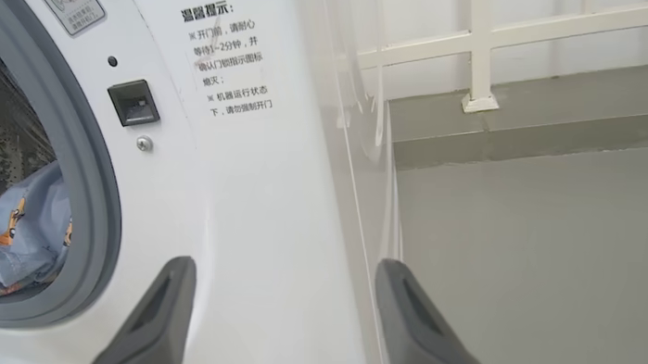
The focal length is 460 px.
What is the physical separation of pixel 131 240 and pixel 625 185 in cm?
83.7

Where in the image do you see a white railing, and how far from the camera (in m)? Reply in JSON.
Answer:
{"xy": [605, 13], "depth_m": 0.884}

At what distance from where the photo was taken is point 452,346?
79mm

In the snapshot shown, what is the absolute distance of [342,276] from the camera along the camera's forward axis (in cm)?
23.7

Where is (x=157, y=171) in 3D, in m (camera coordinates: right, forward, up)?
(-0.091, 0.242, 0.006)

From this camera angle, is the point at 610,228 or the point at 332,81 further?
the point at 610,228

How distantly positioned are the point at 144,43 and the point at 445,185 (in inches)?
31.32

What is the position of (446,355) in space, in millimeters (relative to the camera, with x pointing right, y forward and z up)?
(20, 76, -29)

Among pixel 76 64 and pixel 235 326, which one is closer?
pixel 76 64

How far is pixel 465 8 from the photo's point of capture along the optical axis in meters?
0.909

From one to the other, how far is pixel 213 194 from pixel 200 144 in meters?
0.028

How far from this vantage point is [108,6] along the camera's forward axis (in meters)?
0.197

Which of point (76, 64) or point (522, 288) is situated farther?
point (522, 288)

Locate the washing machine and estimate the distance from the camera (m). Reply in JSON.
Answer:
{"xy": [255, 188], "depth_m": 0.215}

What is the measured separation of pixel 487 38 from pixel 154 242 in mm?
842

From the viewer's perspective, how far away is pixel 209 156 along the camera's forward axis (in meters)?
0.209

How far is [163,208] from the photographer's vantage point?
0.255m

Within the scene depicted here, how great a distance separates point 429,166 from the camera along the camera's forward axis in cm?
99.3

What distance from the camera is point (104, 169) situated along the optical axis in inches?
9.81
